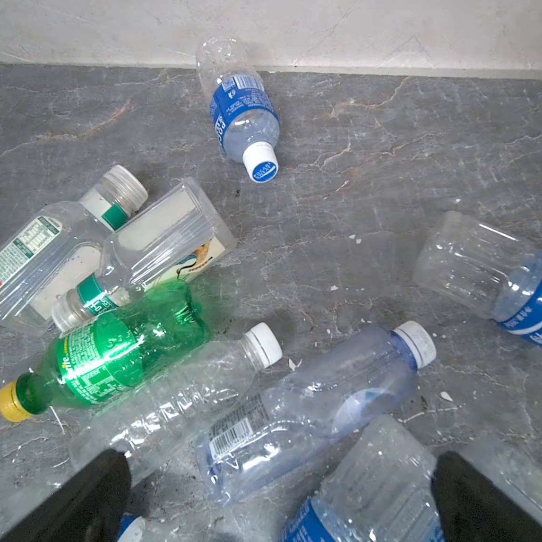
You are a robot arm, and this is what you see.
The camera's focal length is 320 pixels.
lateral move to align with the white cap at [412, 333] - Right: 3.9 in.
fingertips to the yellow cap at [15, 414] - 10.0 in.
the white cap at [412, 333] offset from the jaw tips along pointing direction - 5.1 in.
